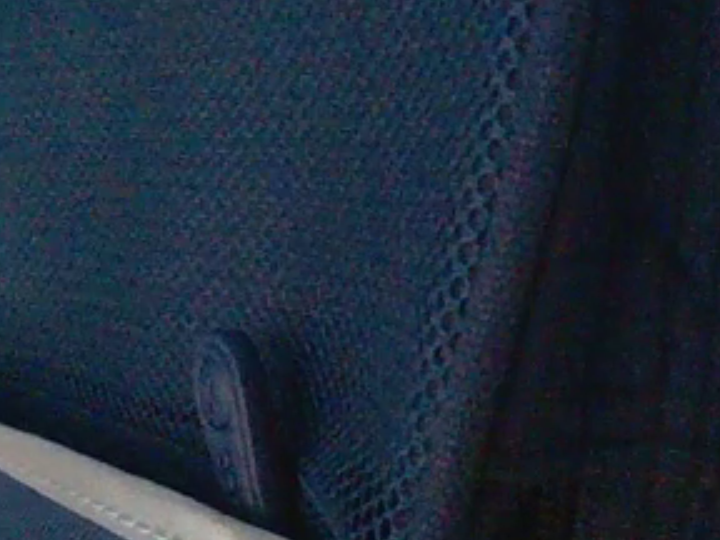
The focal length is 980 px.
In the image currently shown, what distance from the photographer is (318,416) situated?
0.099 meters

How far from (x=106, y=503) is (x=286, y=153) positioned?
4.6cm

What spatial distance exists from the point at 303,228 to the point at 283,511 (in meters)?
0.029

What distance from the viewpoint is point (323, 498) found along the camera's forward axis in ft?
0.315

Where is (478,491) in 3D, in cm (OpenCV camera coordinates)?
(1.0, 1.9, 8.3)

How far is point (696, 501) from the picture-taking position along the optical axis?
0.101 meters

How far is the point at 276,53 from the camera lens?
0.108 meters

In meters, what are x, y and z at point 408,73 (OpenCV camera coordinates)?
(0.005, -0.019, 0.094)

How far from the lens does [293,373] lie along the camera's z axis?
102 millimetres

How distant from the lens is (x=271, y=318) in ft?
0.348

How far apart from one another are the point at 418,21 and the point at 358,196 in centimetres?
1.8

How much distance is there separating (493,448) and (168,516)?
4.2cm

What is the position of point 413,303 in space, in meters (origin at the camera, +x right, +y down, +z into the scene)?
(0.005, 0.003, 0.091)

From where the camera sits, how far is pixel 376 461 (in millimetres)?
92

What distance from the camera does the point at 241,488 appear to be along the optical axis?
101 millimetres

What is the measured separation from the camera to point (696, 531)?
0.102 metres
